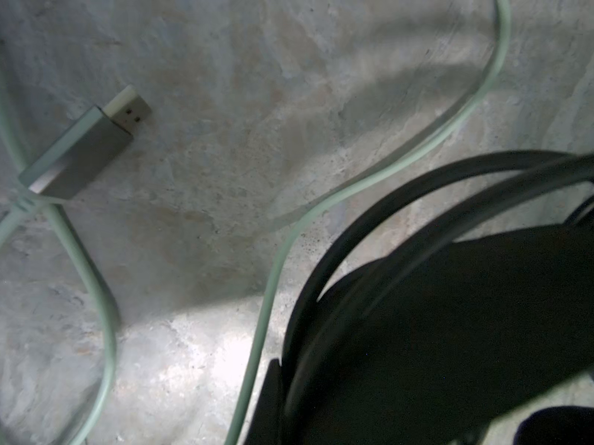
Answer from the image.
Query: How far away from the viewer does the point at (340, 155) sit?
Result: approx. 12 cm
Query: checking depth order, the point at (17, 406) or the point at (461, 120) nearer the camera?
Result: the point at (17, 406)
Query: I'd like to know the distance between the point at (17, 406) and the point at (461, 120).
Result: approx. 24 cm
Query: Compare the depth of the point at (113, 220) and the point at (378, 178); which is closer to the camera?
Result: the point at (113, 220)
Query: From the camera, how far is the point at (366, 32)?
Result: approx. 12 cm
